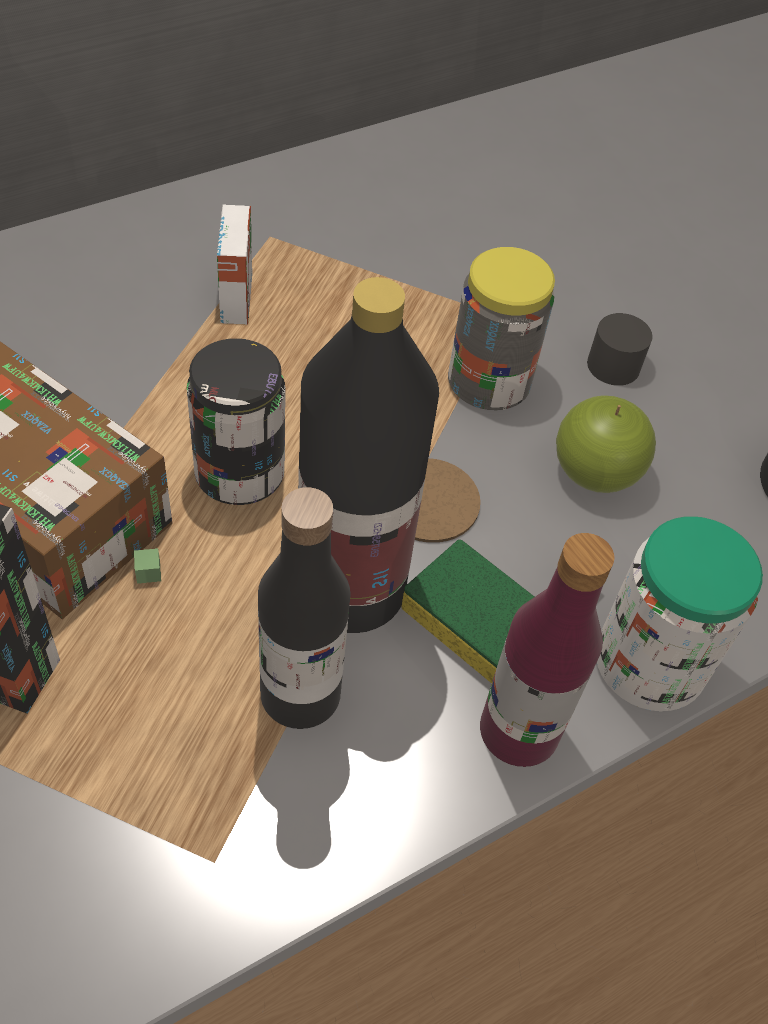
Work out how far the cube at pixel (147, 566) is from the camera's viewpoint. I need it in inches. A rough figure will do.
35 inches
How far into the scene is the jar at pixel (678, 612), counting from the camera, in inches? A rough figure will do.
30 inches
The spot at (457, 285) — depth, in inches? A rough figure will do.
44 inches
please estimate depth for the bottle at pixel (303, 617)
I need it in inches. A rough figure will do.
28 inches
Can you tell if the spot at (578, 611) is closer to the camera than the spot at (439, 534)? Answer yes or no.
Yes
